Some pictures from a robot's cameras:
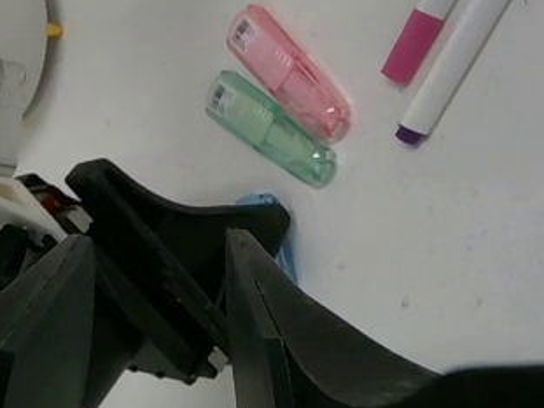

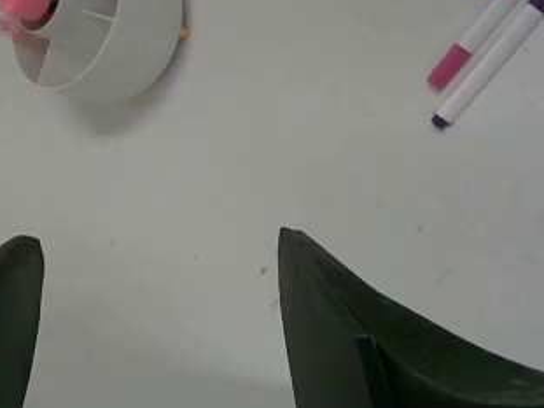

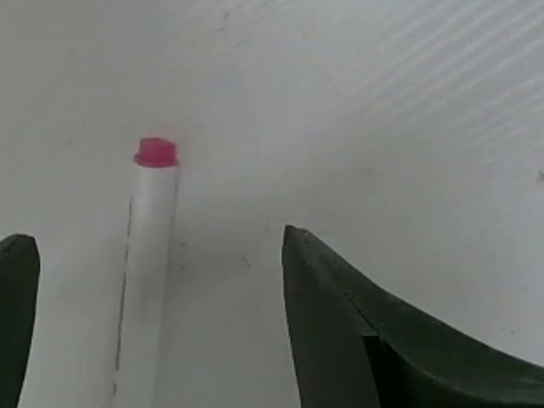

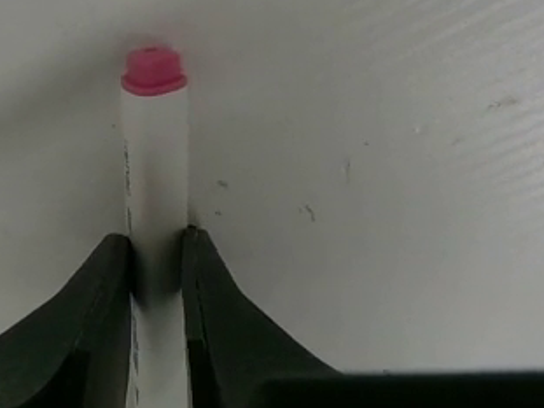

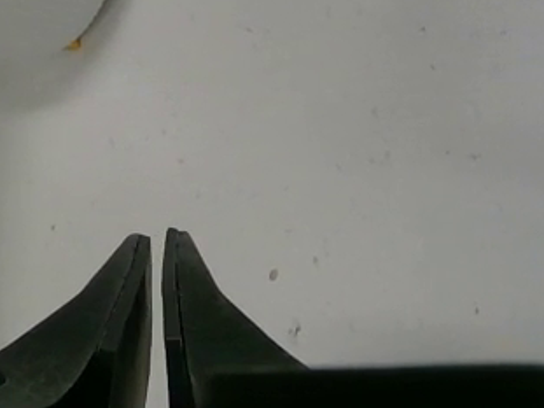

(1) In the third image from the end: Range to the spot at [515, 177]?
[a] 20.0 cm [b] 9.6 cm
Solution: [a] 20.0 cm
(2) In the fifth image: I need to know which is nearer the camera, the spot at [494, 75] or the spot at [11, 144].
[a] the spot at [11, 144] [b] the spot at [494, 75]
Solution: [b] the spot at [494, 75]
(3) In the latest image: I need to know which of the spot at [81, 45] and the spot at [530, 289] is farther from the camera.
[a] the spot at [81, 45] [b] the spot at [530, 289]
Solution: [a] the spot at [81, 45]
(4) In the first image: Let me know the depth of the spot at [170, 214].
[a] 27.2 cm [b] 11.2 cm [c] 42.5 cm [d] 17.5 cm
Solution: [a] 27.2 cm
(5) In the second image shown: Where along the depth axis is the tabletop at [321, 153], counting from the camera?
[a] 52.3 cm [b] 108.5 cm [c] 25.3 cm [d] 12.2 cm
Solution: [a] 52.3 cm
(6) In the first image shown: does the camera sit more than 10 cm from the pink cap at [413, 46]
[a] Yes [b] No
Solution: [a] Yes
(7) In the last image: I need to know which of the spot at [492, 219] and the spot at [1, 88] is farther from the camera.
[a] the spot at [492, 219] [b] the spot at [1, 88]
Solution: [b] the spot at [1, 88]
